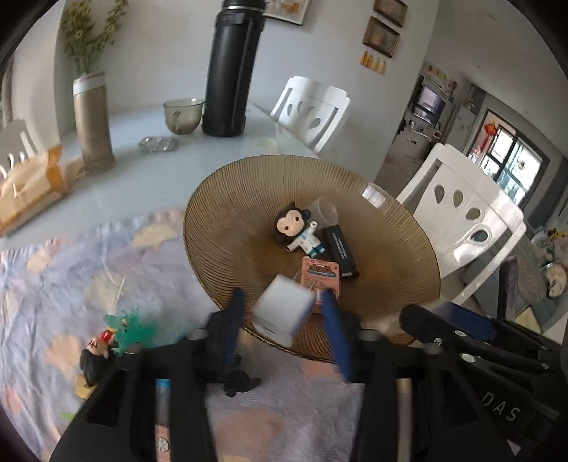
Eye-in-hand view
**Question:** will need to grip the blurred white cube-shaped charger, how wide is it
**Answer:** approximately 24 millimeters

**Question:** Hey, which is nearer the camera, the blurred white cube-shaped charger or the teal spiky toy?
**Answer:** the blurred white cube-shaped charger

